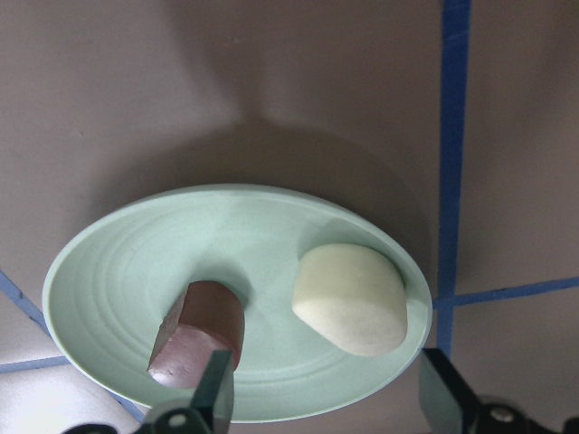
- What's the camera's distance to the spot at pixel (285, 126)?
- About 0.171 m from the camera.
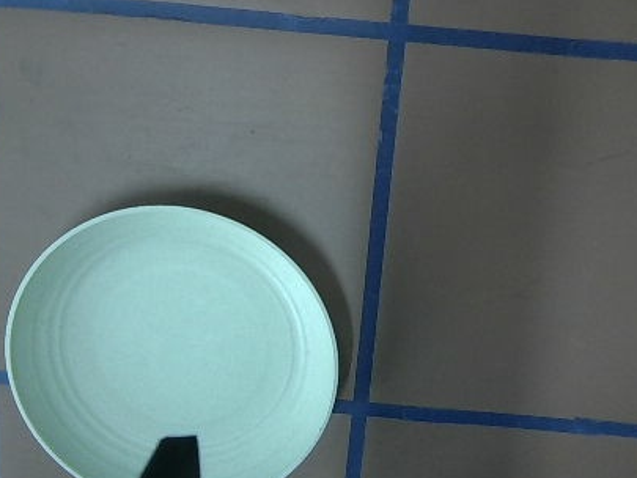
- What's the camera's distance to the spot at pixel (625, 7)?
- About 0.391 m from the camera.
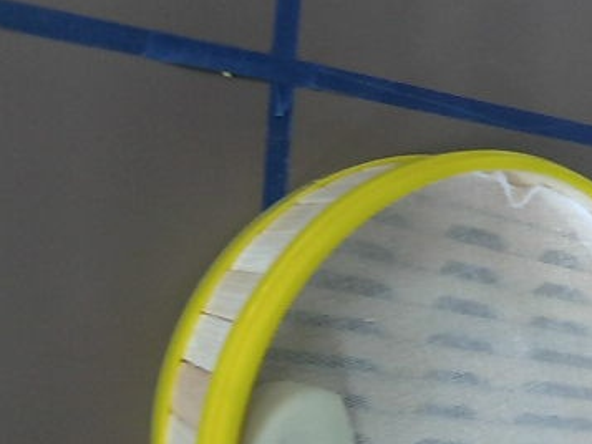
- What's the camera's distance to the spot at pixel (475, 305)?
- About 0.301 m from the camera.
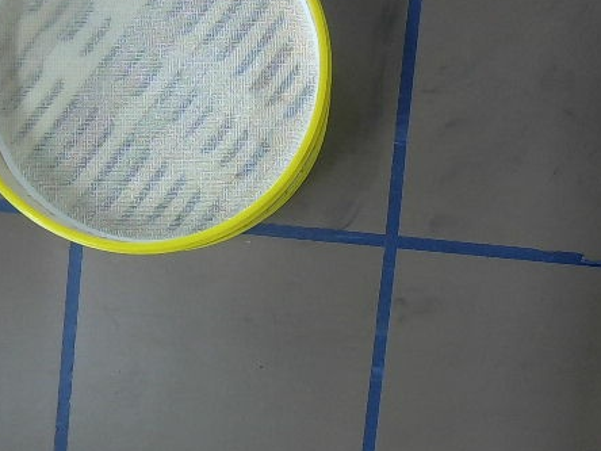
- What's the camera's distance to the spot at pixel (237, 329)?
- About 0.497 m from the camera.
